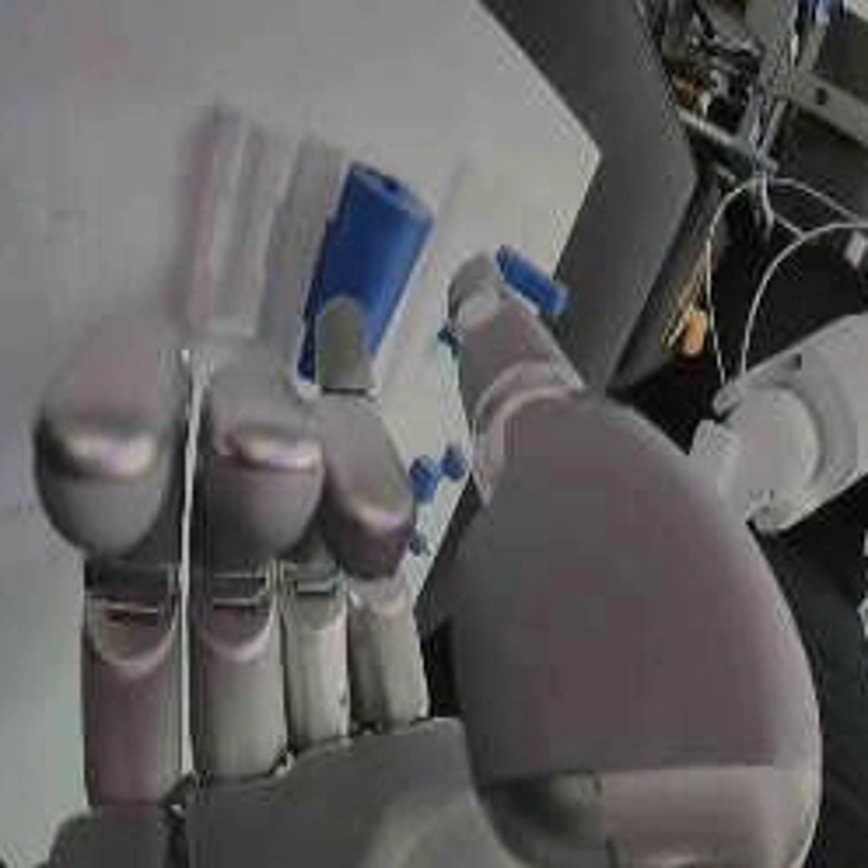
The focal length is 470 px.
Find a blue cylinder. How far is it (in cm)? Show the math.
Pixel: (376, 236)
Opposite edges: (317, 264), (399, 295)
Span in pixels = sqrt((399 - 317)^2 + (295 - 264)^2) = 88 px
Actual span: about 2.9 cm
Distance = focal length * actual span / span in pixels = 470 * 2.9 / 88 = 15.5 cm
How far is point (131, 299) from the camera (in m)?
0.118
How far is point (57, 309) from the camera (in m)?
0.101
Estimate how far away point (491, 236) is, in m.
0.244
